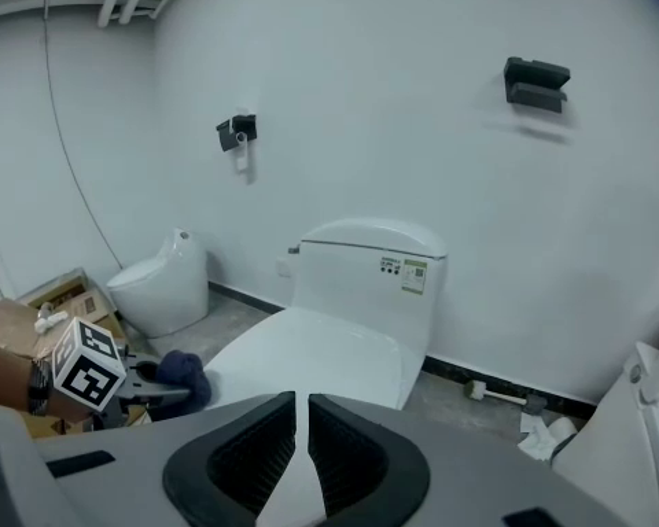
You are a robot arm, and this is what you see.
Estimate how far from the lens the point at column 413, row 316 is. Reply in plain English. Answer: Depth: 44.7 centimetres.
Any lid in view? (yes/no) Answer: yes
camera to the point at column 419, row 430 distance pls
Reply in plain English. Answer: Around 6.1 centimetres.
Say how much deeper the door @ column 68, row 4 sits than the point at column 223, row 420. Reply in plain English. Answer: This photo doesn't show any door.
